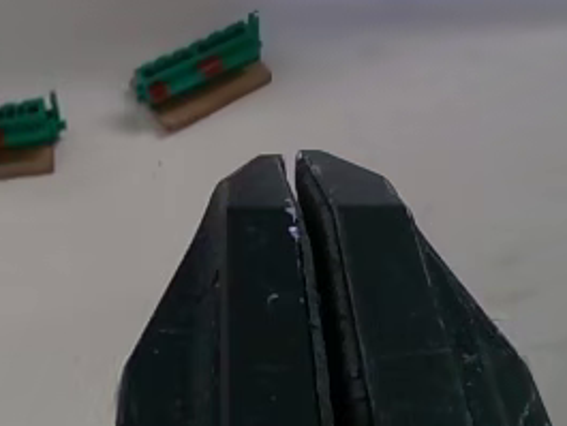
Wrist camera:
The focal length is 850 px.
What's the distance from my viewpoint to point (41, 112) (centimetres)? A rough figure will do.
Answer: ~25 centimetres.
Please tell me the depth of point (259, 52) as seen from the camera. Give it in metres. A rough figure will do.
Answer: ~0.28 metres.
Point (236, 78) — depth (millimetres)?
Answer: ~277 millimetres.
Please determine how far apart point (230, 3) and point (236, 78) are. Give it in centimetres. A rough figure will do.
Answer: ~5 centimetres.
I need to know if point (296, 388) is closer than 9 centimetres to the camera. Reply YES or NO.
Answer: YES.
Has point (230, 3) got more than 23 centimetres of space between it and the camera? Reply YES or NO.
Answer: YES.
